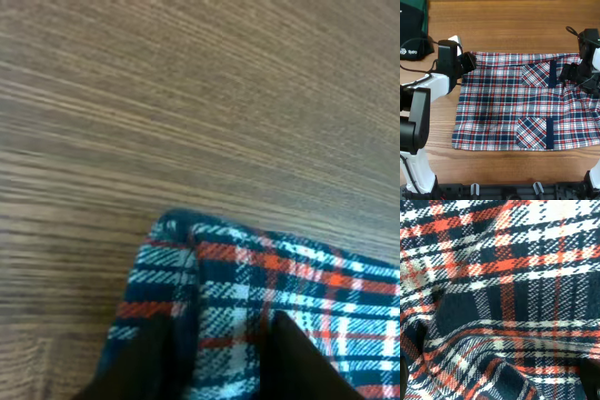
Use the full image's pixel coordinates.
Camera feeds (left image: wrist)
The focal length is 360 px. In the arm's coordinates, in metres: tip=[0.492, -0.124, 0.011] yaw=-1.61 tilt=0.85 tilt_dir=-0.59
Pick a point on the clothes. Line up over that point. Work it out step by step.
Clothes: pixel (370, 332)
Going straight down, the gripper lands at: (222, 328)
Gap right in the image ≈ 0.076 m
Gap up in the image ≈ -0.007 m
Image right, in the arm's axes = (cos(yaw), sin(yaw)) = (cos(-1.61), sin(-1.61)) = (-0.039, -0.999)
Image up, in the arm's axes = (-sin(yaw), cos(yaw)) = (0.999, -0.039)
Move = gap right · image right + gap up · image up = 0.076 · (-0.039, -0.999) + (-0.007) · (0.999, -0.039) = (-0.010, -0.076) m
Goal = tip + move = (0.492, -0.124) + (-0.010, -0.076) = (0.482, -0.200) m
Length of the move = √((-0.010)² + (-0.076)²) = 0.077 m
Lined up already (within 0.02 m)? 0.077 ≥ 0.02, so no
